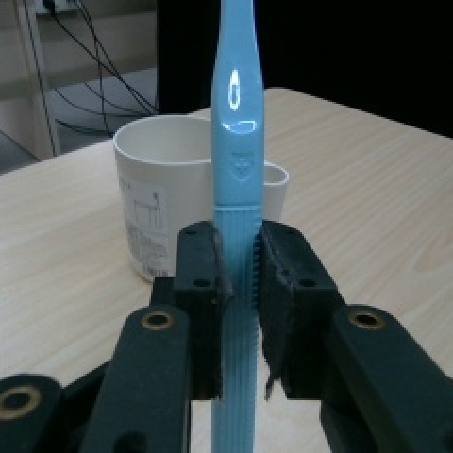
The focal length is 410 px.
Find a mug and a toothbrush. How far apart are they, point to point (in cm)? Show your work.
Mug: at (167, 193), depth: about 23.1 cm
Toothbrush: at (236, 189), depth: about 9.6 cm
Offset in the image plane: about 3.0 cm
Depth offset = 23.1 - 9.6 = 13.5 cm
Straight-line distance = sqrt(offset in the image plane^2 + depth offset^2) = sqrt(3.0^2 + 13.5^2) = 13.8 cm
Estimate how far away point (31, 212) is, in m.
0.349
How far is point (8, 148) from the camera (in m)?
1.943
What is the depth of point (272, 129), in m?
0.510
